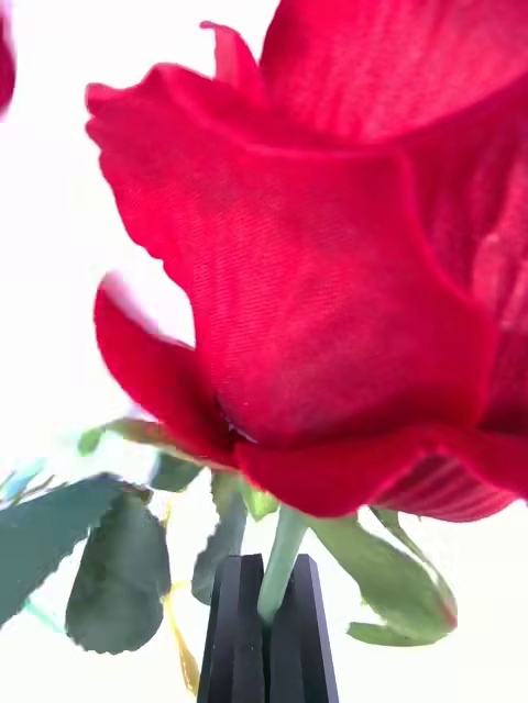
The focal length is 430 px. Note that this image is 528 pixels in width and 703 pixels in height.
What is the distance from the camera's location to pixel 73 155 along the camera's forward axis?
16.4 centimetres

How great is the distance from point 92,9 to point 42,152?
2.09 inches

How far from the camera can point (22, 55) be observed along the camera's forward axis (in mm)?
156

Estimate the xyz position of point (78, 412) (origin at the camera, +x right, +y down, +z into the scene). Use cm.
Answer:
(-7.9, 2.6, 19.0)

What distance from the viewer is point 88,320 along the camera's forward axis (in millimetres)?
180

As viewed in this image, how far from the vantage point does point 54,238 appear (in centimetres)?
17.1

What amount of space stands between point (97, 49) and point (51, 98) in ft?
0.08

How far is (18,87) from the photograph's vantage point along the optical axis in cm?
15.8

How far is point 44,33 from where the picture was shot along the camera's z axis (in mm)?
154

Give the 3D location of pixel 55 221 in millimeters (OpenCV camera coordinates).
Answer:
(-80, -52, 170)

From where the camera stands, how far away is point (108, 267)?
6.91 inches

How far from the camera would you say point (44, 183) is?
0.17m

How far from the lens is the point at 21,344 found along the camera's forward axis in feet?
0.59

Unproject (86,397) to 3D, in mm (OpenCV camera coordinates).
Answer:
(-75, 19, 188)
